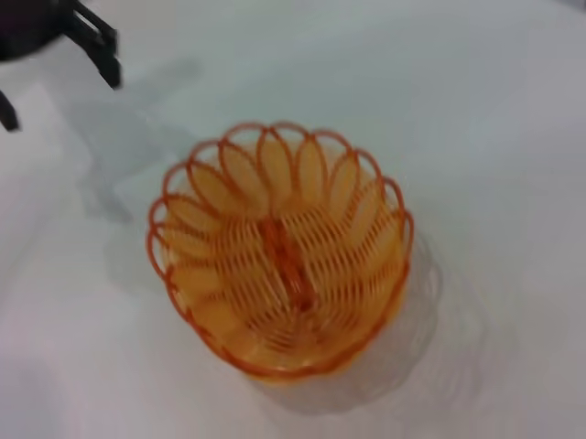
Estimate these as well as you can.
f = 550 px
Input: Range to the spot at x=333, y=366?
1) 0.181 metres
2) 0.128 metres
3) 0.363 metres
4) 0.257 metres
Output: 4) 0.257 metres
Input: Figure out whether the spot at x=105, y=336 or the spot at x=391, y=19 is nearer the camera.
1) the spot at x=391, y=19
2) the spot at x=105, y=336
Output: 2) the spot at x=105, y=336
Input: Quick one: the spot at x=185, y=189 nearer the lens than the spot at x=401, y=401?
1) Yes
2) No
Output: 2) No
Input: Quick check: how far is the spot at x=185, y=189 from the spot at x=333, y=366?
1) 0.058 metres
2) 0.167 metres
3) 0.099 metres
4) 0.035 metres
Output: 2) 0.167 metres
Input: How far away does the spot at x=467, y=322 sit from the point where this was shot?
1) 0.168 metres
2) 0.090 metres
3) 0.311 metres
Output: 3) 0.311 metres
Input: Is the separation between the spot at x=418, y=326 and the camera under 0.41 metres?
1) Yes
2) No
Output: 1) Yes
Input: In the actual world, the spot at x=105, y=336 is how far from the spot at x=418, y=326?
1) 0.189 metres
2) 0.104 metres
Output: 1) 0.189 metres
